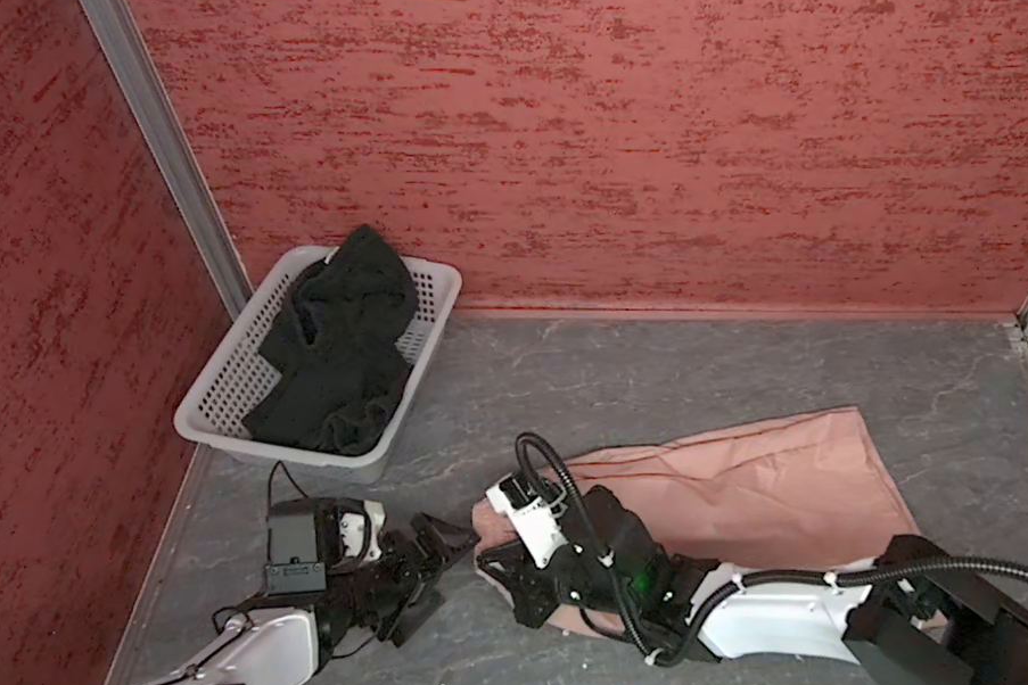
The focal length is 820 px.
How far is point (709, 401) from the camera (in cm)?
113.8
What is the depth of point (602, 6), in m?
0.90
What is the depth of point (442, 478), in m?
1.05
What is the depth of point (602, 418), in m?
1.12
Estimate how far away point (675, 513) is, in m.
0.96
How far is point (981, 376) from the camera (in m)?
1.18
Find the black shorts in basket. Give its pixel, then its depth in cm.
(352, 308), 110.8 cm
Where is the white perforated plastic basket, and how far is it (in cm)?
(434, 285), 116.3 cm
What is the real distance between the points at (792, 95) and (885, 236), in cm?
27.9
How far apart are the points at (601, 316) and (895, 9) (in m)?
0.56
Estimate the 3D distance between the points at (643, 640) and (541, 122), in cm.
63.5
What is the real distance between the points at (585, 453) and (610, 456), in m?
0.03
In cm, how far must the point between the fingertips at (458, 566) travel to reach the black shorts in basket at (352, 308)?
40.5
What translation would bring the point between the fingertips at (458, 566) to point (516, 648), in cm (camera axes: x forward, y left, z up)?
0.2, -6.4, -9.1
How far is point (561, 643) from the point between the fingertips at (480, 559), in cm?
14.0
